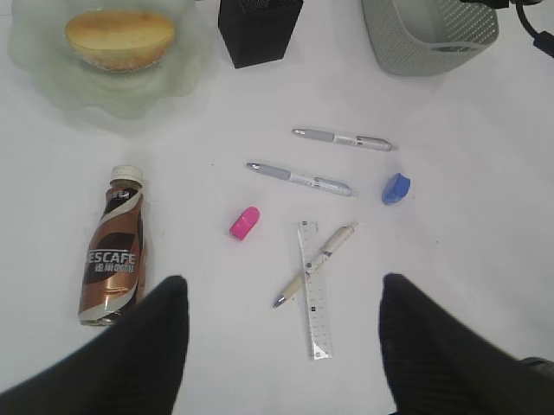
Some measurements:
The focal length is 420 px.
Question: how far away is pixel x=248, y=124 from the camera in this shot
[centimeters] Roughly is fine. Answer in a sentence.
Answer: In camera coordinates, pixel x=248, y=124 has a depth of 55 cm.

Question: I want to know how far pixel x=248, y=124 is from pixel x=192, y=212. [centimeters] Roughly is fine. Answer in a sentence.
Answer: The Euclidean distance from pixel x=248, y=124 to pixel x=192, y=212 measures 14 cm.

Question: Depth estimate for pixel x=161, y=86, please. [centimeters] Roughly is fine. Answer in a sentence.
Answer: The distance between the lens and pixel x=161, y=86 is 53 cm.

